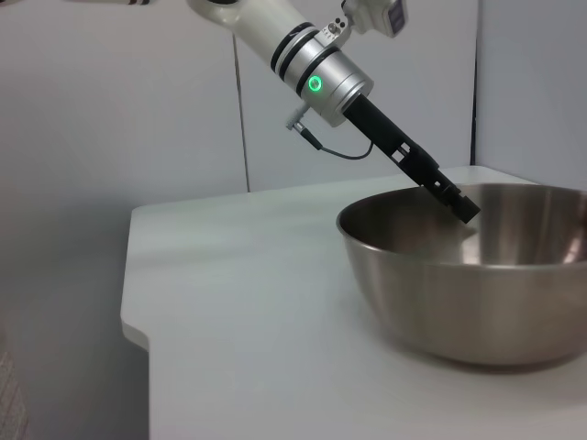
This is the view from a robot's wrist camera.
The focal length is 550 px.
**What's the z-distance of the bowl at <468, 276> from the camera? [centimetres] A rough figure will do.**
37

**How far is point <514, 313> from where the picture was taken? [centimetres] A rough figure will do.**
37

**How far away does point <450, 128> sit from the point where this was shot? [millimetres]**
1053

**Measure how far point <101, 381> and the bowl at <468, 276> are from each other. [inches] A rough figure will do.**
33

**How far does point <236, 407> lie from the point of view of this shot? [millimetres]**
409

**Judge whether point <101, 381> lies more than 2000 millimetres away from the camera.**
no

